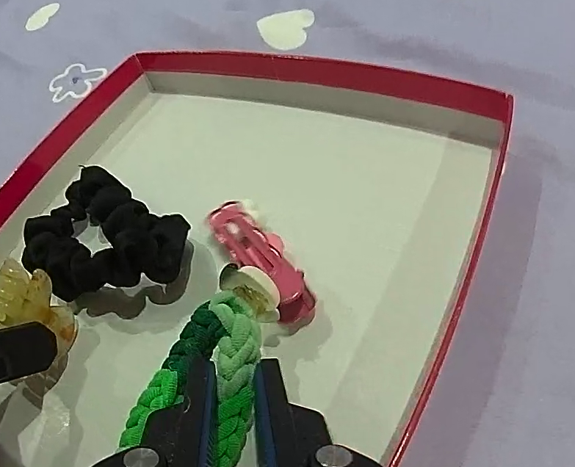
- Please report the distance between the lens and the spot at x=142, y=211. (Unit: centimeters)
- ~17.7cm
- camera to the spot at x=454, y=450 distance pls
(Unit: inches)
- ~4.5in
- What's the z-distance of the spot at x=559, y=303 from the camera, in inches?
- ~5.3in
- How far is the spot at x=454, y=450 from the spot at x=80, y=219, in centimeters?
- ~17.8cm
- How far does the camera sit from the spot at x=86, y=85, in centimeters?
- ~26.1cm
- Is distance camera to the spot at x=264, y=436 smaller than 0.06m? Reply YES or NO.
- NO
